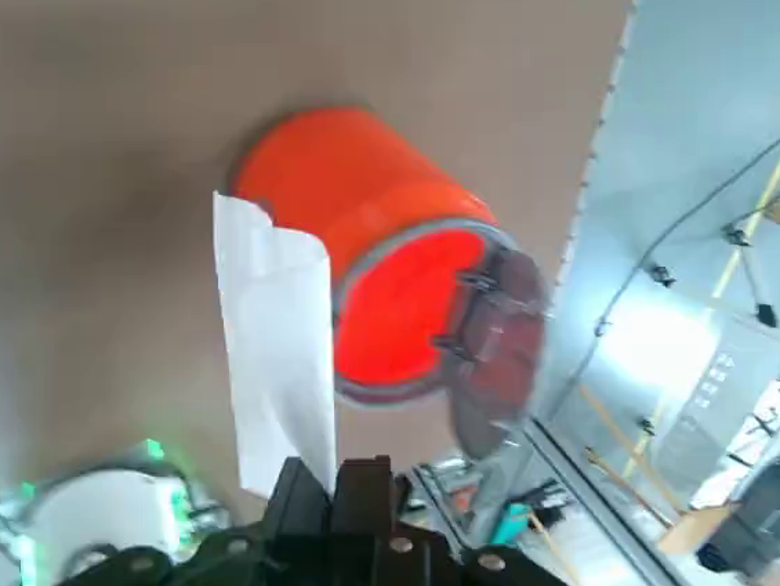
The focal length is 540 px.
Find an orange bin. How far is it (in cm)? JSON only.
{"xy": [334, 176], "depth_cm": 37.2}
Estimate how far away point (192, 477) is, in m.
0.680
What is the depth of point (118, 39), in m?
0.373
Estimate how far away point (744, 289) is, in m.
2.656
